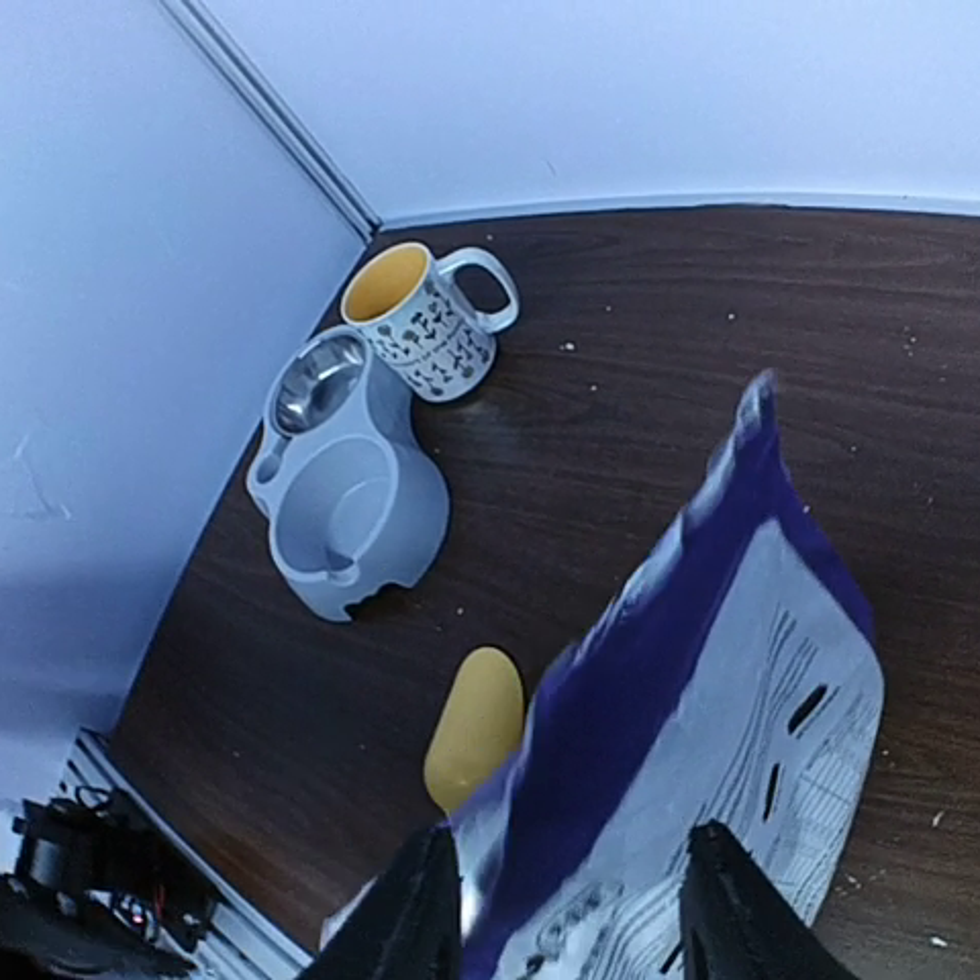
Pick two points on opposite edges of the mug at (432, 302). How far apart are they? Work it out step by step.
Physical span ≈ 13.5 cm
Opposite edges: (383, 253), (492, 363)
Span in the image = √((492 − 383)² + (363 − 253)²) = 155 px
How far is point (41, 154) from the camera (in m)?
0.494
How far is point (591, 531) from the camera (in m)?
0.483
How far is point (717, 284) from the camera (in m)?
0.546
